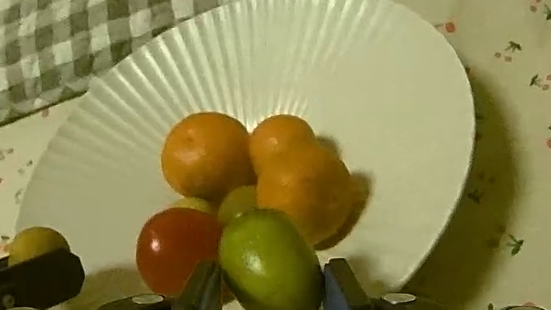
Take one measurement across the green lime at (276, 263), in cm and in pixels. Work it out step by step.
Real span ≈ 2.1 cm
Edges: (235, 296), (305, 241)
Apparent span = √((305 − 235)² + (296 − 241)²) = 89 px
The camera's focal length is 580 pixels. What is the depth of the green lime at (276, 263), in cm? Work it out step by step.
Depth = focal length × real span ÷ apparent span = 580 × 2.1 ÷ 89 = 13.7 cm
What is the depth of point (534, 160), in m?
0.222
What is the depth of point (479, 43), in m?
0.278
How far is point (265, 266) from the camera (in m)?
0.134
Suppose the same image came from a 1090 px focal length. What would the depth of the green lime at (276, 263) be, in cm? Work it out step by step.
Depth = focal length × real span ÷ apparent span = 1090 × 2.1 ÷ 89 = 25.7 cm
